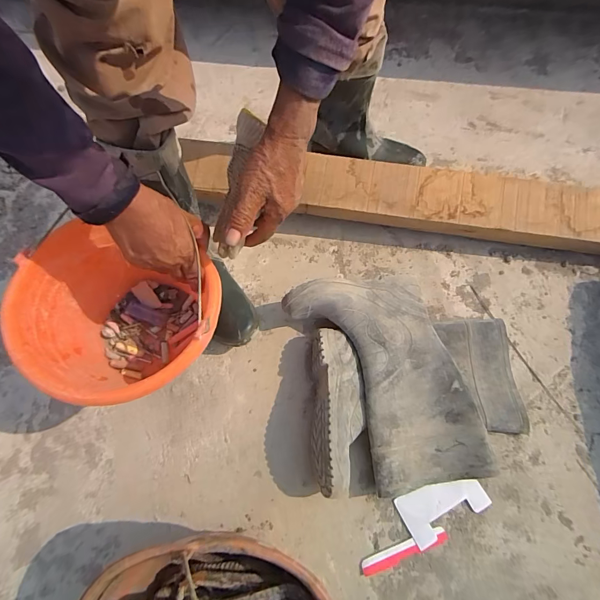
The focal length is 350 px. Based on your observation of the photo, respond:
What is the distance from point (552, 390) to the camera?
61.6cm

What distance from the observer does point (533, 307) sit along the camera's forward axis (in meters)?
0.683

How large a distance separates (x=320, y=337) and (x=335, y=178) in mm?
328

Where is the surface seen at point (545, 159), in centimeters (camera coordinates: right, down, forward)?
(58.5, -33.6, 83.4)

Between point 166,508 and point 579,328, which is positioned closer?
point 166,508

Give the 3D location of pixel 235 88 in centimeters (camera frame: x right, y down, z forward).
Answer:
(-18.1, -59.2, 98.3)

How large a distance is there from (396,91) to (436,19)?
1.019 ft

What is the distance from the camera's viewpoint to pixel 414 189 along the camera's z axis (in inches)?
27.39

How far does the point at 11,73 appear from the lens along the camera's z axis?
0.281 m

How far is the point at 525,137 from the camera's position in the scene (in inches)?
34.67

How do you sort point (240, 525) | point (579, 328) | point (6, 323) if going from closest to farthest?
point (6, 323) → point (240, 525) → point (579, 328)

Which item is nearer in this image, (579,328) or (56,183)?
(56,183)

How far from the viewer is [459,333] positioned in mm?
649

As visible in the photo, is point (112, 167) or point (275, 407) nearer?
point (112, 167)

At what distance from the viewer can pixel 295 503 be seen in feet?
1.853

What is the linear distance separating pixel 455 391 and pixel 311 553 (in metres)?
0.341

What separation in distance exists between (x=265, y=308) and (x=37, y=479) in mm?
486

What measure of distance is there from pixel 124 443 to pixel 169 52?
62.6 centimetres

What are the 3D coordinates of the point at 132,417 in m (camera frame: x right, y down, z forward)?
(-0.299, 0.210, 0.625)

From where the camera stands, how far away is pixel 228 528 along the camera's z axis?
0.551 meters

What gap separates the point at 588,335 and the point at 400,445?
427mm

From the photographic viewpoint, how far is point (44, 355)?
0.417m

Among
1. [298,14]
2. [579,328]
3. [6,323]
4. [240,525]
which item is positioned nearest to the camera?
[298,14]
